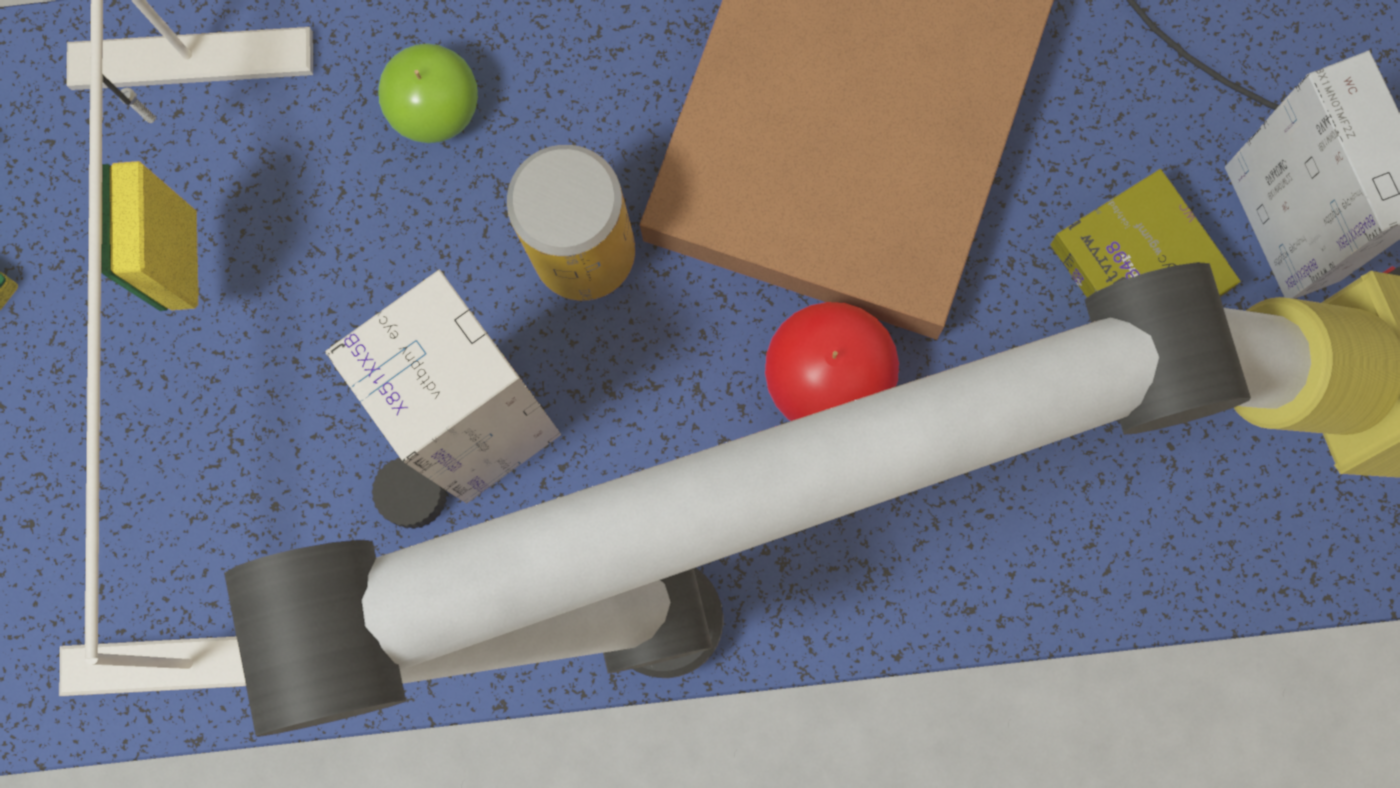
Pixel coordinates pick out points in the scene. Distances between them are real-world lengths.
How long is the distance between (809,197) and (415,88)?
0.831 ft

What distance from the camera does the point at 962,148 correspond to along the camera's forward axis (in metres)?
1.06

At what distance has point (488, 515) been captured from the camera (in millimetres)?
1070

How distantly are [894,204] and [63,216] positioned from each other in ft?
1.76

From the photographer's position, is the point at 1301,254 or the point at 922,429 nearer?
the point at 922,429

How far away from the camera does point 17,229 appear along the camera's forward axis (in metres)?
1.11

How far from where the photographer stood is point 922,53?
1.07 metres

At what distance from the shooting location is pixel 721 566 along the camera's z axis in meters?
1.06

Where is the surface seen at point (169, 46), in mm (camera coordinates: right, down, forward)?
(-347, -227, 1118)

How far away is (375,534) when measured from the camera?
1071mm

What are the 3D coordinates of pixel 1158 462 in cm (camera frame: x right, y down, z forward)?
(28.5, 4.3, 106.3)

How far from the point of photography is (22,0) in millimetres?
1910

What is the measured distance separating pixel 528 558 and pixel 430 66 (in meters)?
0.53

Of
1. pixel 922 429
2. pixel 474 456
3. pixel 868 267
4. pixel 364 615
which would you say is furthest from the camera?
pixel 868 267

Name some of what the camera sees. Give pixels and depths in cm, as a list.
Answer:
- can (572, 221): 97.5 cm
- bolt (138, 105): 101.4 cm

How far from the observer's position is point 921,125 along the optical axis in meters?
1.06

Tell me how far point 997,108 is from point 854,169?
0.10 metres

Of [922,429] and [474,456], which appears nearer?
[922,429]
